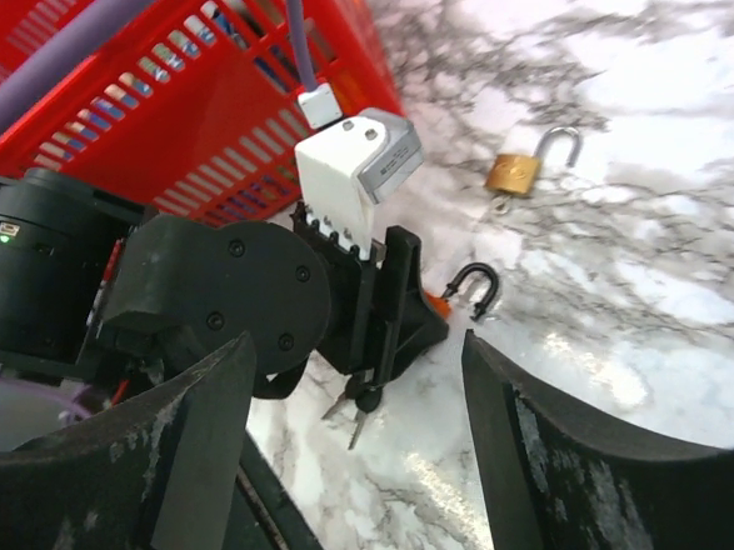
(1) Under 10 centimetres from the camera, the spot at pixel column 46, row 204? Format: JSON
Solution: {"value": false}
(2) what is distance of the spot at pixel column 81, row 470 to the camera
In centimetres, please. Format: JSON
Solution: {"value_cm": 6.4}
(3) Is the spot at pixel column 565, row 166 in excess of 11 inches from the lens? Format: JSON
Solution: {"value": true}
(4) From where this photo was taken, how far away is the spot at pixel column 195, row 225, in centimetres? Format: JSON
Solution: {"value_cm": 16.7}
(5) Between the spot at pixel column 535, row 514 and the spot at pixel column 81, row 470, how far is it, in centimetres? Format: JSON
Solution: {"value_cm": 7.1}
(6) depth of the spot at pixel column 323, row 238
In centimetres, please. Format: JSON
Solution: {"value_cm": 28.5}
